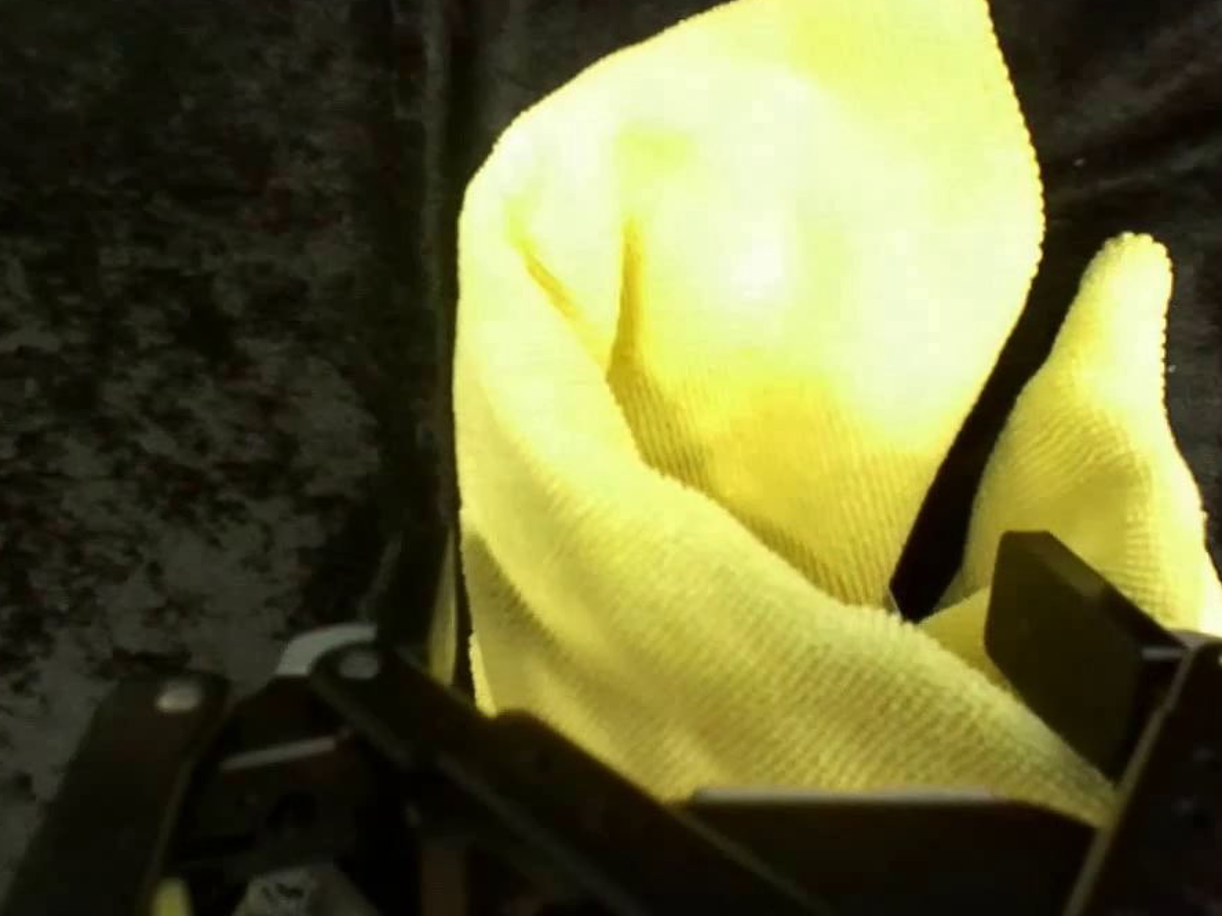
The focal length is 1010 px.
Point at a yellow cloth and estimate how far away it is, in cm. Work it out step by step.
Location: (752, 339)
Opposite edges: (459, 480), (1162, 348)
Span in the image = sqrt((1162 - 459)^2 + (480 - 348)^2) = 715 px
True span: about 13.0 cm
Depth = focal length * true span / span in the image = 1010 * 13.0 / 715 = 18.4 cm
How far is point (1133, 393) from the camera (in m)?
0.179
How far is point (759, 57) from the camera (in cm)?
18.6
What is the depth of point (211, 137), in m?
0.210
